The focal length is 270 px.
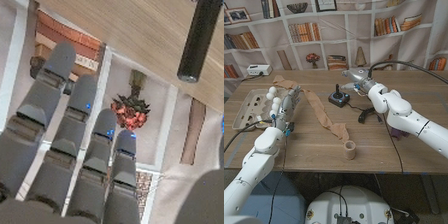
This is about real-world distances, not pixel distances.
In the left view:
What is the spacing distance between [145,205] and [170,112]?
207mm

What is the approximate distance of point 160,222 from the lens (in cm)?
62.5

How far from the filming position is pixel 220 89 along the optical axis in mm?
549

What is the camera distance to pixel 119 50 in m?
0.529

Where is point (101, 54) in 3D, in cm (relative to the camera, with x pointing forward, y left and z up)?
(53.3, 2.0, 9.7)

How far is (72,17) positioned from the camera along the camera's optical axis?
469 millimetres

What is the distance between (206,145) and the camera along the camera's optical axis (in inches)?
27.60

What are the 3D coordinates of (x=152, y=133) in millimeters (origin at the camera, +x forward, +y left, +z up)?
(603, -90, -47)

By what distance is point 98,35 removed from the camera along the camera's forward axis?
504 millimetres

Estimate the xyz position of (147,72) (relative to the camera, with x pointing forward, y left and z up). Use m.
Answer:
(0.586, -0.074, 0.072)

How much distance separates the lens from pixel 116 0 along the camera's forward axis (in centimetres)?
37.4

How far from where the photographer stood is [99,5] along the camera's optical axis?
400 millimetres

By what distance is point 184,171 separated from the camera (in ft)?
2.167
